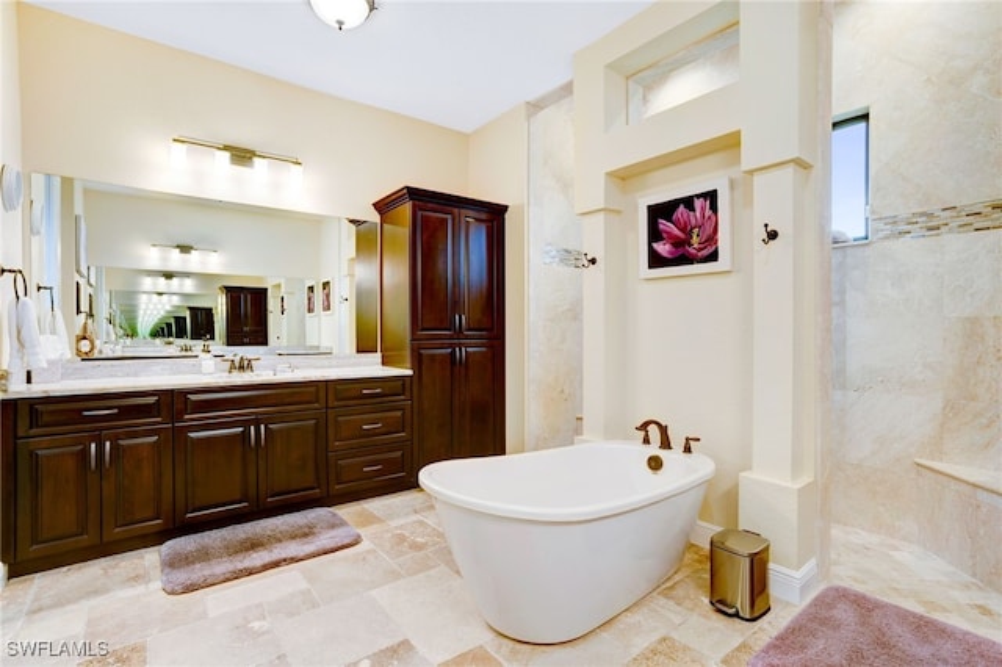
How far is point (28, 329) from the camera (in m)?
2.219
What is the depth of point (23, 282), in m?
2.340
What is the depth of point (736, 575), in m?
2.016
